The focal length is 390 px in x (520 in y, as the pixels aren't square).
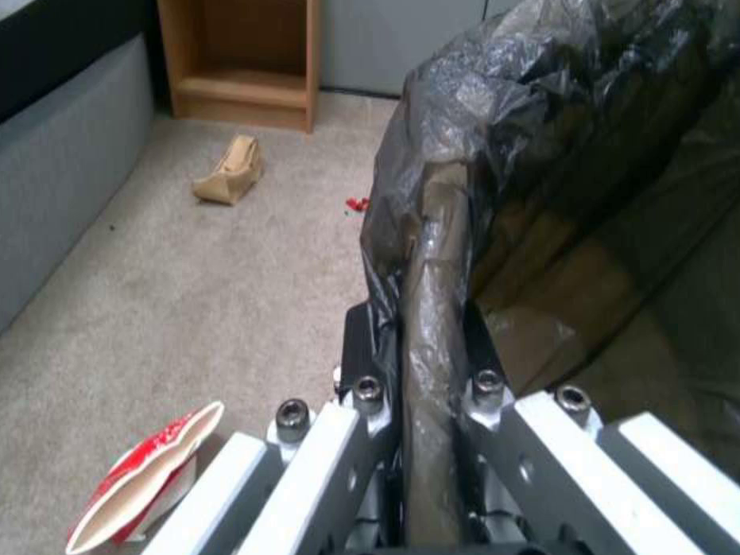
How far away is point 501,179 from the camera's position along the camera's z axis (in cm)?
16.2

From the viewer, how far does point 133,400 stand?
21.51 inches

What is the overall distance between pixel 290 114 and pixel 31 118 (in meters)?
0.637

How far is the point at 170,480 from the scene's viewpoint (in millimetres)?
433

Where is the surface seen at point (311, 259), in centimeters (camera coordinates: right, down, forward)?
(-11.7, -2.6, 78.6)

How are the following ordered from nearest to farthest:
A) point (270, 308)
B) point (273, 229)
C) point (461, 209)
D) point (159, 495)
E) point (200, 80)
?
point (461, 209)
point (159, 495)
point (270, 308)
point (273, 229)
point (200, 80)

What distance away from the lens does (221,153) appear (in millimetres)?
1007

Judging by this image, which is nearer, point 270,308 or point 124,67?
point 270,308

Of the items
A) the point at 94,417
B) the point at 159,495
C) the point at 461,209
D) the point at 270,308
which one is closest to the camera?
the point at 461,209

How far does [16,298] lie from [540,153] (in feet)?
2.489

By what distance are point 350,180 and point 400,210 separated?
0.877 metres

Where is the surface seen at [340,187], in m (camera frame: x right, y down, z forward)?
(-0.072, -0.167, 0.978)

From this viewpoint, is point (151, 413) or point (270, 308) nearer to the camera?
point (151, 413)

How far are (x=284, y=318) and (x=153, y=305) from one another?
0.219m

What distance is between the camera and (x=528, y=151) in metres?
0.168

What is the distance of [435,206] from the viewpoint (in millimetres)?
143

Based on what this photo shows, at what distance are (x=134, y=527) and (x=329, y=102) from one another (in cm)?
110.4

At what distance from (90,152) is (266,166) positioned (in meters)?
0.371

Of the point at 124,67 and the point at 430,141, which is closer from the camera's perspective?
the point at 430,141

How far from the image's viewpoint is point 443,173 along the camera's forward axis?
0.147m

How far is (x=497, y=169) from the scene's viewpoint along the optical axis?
0.159 meters

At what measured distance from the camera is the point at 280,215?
0.869m

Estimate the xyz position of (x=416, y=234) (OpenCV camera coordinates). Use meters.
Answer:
(0.017, -0.011, 0.142)
